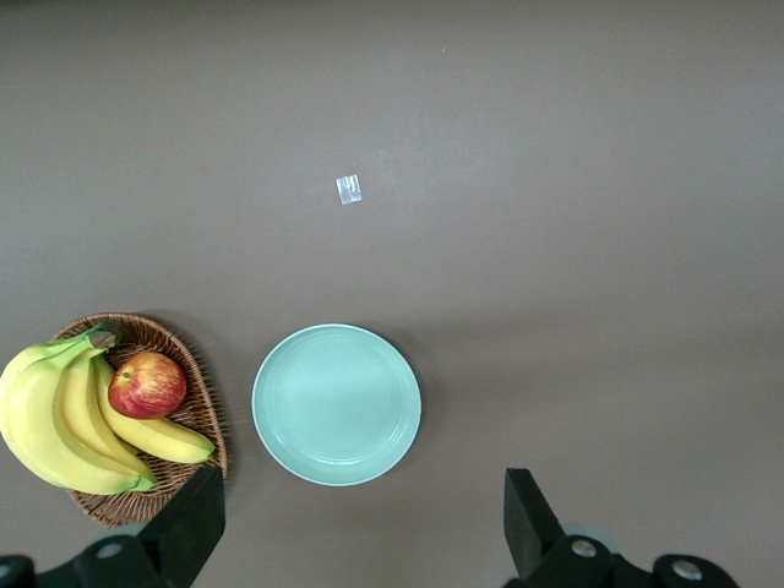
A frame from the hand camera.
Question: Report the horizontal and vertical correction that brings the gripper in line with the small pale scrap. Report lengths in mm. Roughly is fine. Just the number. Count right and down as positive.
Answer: (-43, -153)

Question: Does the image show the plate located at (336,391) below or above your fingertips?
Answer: above

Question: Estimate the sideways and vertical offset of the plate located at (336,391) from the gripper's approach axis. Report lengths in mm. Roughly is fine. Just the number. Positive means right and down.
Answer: (-63, 85)

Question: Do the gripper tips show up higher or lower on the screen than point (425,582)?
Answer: higher

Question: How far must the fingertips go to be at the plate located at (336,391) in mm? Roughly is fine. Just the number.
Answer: 418

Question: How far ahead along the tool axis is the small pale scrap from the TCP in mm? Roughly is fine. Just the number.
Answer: 397

